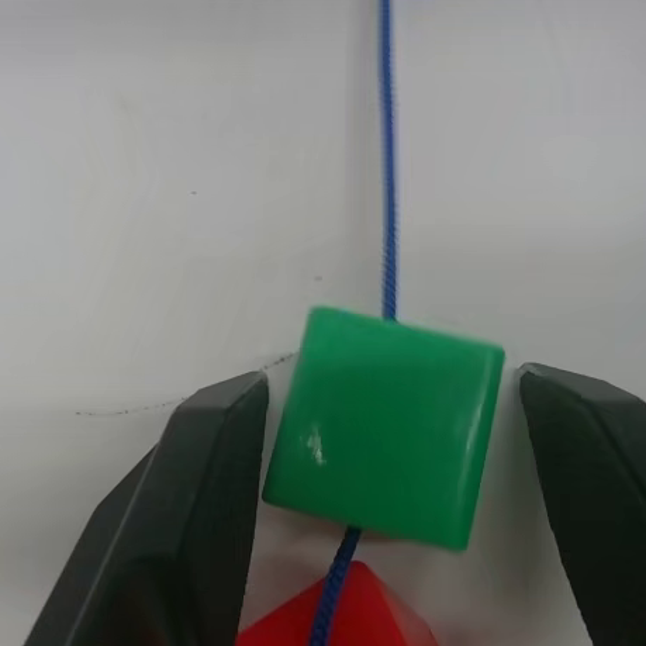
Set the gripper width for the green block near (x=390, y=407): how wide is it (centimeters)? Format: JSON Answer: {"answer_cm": 3.2}
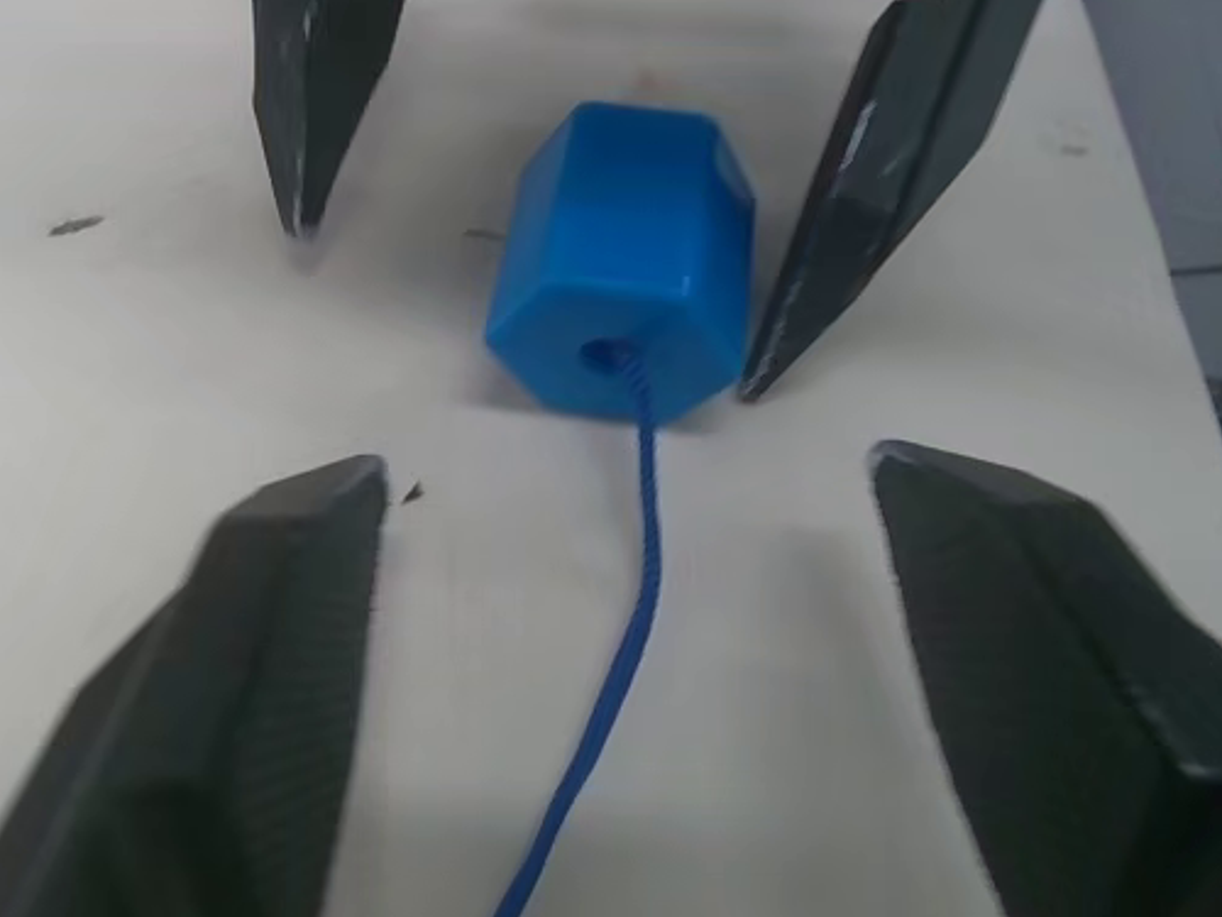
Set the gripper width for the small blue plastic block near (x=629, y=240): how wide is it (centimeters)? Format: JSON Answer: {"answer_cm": 3.1}
